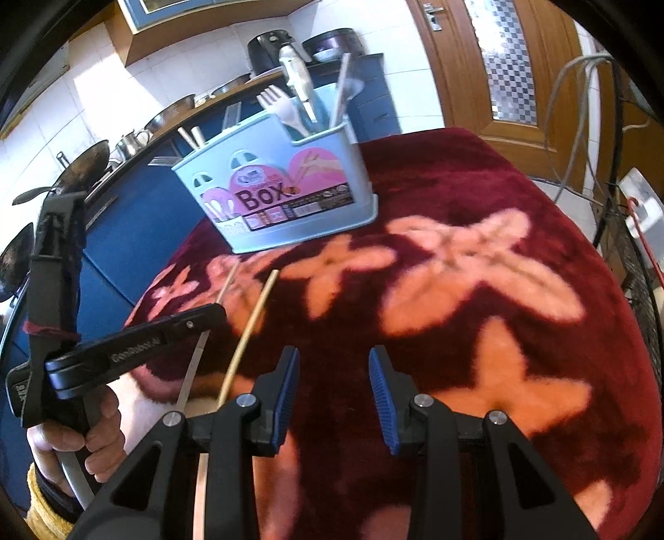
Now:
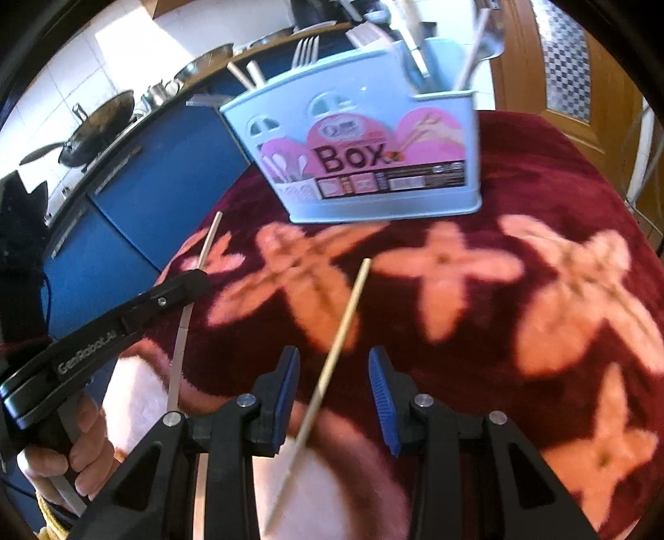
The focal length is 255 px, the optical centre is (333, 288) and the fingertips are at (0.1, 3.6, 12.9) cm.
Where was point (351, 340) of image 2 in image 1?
[259, 327]
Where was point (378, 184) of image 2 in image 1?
[286, 214]
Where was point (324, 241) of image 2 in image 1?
[252, 263]
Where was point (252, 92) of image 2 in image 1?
[192, 155]
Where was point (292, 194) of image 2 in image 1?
[229, 230]
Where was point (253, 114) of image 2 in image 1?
[194, 171]
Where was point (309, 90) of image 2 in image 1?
[227, 151]
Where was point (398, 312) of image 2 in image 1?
[291, 303]
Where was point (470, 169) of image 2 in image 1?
[355, 188]
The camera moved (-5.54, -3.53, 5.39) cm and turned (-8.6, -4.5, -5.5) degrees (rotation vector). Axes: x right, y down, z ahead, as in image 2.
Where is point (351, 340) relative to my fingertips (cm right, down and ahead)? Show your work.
Same point in image 1: (259, 327)
Lens distortion: small
Corrected for the turn = (259, 327) rotated by (8.6, 4.5, 5.5) degrees = (279, 282)
Shift in x = 279 - 351 = -72 px
Pixels from centre = 279 - 333 = -54 px
Depth = (focal length × move right - pixels from centre × move ahead) / shift = (255 × (-5.54) - (-54) × 5.39) / (-72) = (-1412.7 - (-291.06)) / (-72) = -1121.64 / (-72) = 15.6 cm
Right of the camera = (x - centre x) × depth / focal length = (351 - 333) × 15.6 / 255 = 1.1 cm
Down from the camera = (y - centre y) × depth / focal length = (340 - 288) × 15.6 / 255 = 3.2 cm
Offset = (right, down, depth) - fingertips = (1.1, 3.2, 15.6) - (0.1, 3.6, 12.9) = (1.0, -0.4, 2.7) cm
Would the fingertips close on that exact spot? no
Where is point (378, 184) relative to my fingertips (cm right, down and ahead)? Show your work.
Same point in image 1: (286, 214)
Lens distortion: too large to triangulate
Depth by eye ≈ 18.8 cm
Right of the camera ≈ 3.6 cm
Down from the camera ≈ -8.2 cm
Offset = (right, down, depth) - fingertips = (3.6, -8.2, 18.8) - (0.1, 3.6, 12.9) = (3.5, -11.8, 5.9) cm
Would the fingertips close on that exact spot? no
